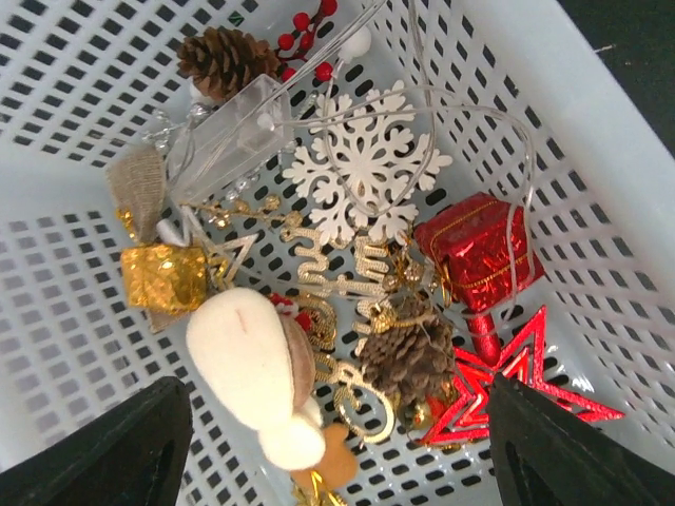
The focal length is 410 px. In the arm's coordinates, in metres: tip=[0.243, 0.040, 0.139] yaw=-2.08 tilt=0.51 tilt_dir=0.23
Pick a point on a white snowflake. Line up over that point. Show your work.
White snowflake: at (373, 155)
Where the gripper would land: (411, 322)
Offset right in the picture: about -0.028 m
Offset up in the picture: about 0.075 m
Picture right, in the arm's axes = (cos(yaw), sin(yaw)) = (cos(-2.08), sin(-2.08)) = (-0.487, -0.873)
Picture up, in the arm's axes = (-sin(yaw), cos(yaw)) = (0.873, -0.487)
Move = offset right * picture right + offset up * picture up = -0.028 * (-0.487, -0.873) + 0.075 * (0.873, -0.487) = (0.079, -0.012) m
Target = tip + move = (0.243, 0.040) + (0.079, -0.012) = (0.322, 0.028) m
Length of the move = sqrt(0.079^2 + (-0.012)^2) = 0.080 m
Already lined up (within 0.02 m)? 0.080 >= 0.02, so no
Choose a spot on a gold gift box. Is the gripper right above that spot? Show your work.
Gold gift box: at (165, 276)
Where the gripper would land: (411, 322)
Offset right in the picture: about -0.126 m
Offset up in the picture: about 0.014 m
Picture right, in the arm's axes = (cos(yaw), sin(yaw)) = (cos(-2.08), sin(-2.08)) = (-0.487, -0.873)
Picture up, in the arm's axes = (-sin(yaw), cos(yaw)) = (0.873, -0.487)
Move = offset right * picture right + offset up * picture up = -0.126 * (-0.487, -0.873) + 0.014 * (0.873, -0.487) = (0.074, 0.103) m
Target = tip + move = (0.243, 0.040) + (0.074, 0.103) = (0.317, 0.143) m
Length of the move = sqrt(0.074^2 + 0.103^2) = 0.127 m
Lined up (within 0.02 m)? 0.127 >= 0.02, so no
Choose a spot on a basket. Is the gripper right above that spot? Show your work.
Basket: at (88, 73)
Where the gripper would land: (411, 322)
Offset right in the picture: about -0.161 m
Offset up in the picture: about 0.115 m
Picture right, in the arm's axes = (cos(yaw), sin(yaw)) = (cos(-2.08), sin(-2.08)) = (-0.487, -0.873)
Picture up, in the arm's axes = (-sin(yaw), cos(yaw)) = (0.873, -0.487)
Move = offset right * picture right + offset up * picture up = -0.161 * (-0.487, -0.873) + 0.115 * (0.873, -0.487) = (0.179, 0.085) m
Target = tip + move = (0.243, 0.040) + (0.179, 0.085) = (0.422, 0.125) m
Length of the move = sqrt(0.179^2 + 0.085^2) = 0.198 m
Lined up (within 0.02 m)? 0.198 >= 0.02, so no
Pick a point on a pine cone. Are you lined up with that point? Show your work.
Pine cone: at (224, 58)
Where the gripper would land: (411, 322)
Offset right in the picture: about -0.090 m
Offset up in the picture: about 0.119 m
Picture right, in the arm's axes = (cos(yaw), sin(yaw)) = (cos(-2.08), sin(-2.08)) = (-0.487, -0.873)
Picture up, in the arm's axes = (-sin(yaw), cos(yaw)) = (0.873, -0.487)
Move = offset right * picture right + offset up * picture up = -0.090 * (-0.487, -0.873) + 0.119 * (0.873, -0.487) = (0.148, 0.021) m
Target = tip + move = (0.243, 0.040) + (0.148, 0.021) = (0.391, 0.061) m
Length of the move = sqrt(0.148^2 + 0.021^2) = 0.149 m
Lined up (within 0.02 m)? 0.149 >= 0.02, so no
